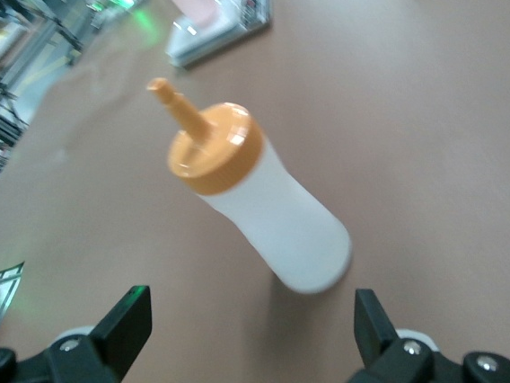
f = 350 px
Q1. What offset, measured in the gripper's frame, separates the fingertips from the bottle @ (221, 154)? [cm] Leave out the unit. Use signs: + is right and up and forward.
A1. -1.7, +6.6, +1.6

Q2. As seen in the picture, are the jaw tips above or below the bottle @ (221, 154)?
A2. below

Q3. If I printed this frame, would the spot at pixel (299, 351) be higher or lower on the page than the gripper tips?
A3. lower

